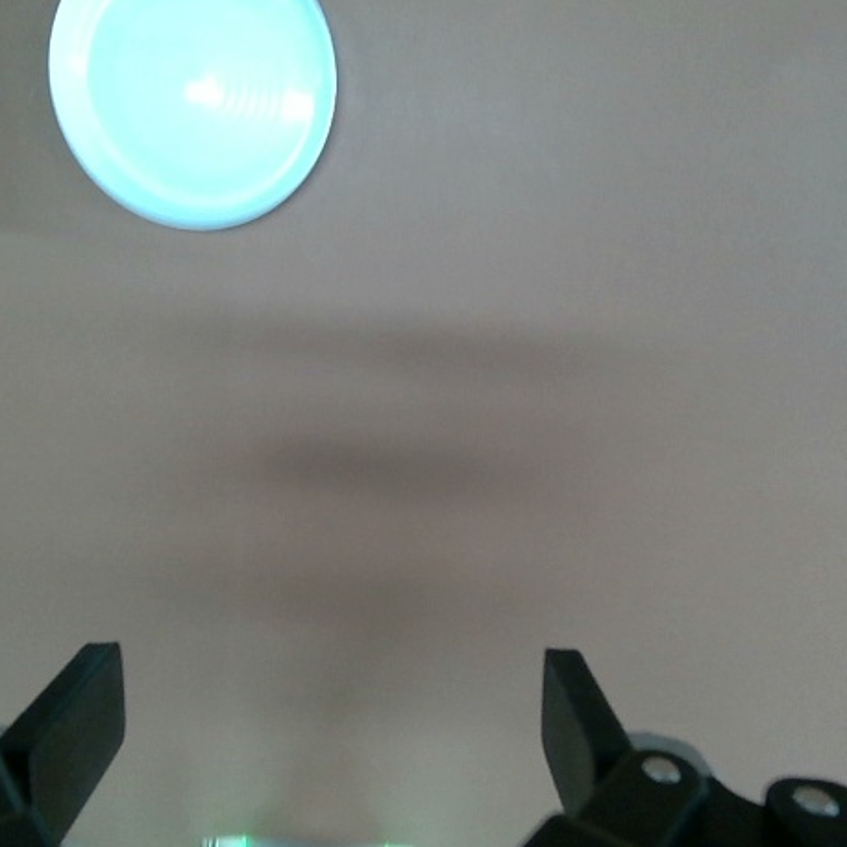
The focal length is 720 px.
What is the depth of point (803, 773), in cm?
64.1
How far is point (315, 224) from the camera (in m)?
0.506
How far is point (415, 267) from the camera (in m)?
0.515
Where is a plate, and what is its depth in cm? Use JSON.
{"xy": [195, 71], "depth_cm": 47.7}
